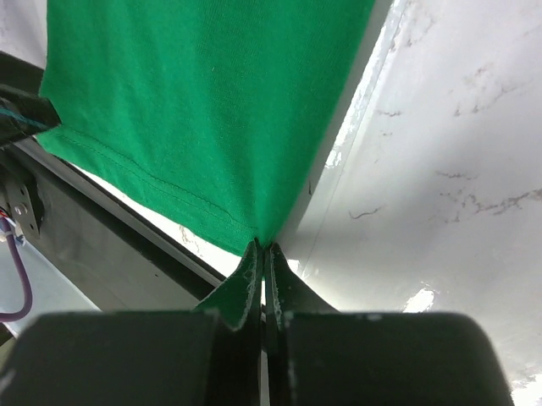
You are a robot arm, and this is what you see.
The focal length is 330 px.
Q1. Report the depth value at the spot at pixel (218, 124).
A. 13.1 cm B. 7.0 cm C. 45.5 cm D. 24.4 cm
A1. A

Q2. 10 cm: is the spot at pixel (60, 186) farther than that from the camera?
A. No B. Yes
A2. B

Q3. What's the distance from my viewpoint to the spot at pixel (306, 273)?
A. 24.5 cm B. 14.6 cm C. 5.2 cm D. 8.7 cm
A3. B

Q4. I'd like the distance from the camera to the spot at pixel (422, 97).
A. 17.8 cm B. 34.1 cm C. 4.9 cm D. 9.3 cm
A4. D

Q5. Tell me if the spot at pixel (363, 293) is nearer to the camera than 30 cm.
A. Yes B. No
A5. A

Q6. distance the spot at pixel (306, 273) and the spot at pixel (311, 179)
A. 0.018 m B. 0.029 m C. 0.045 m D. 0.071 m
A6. C

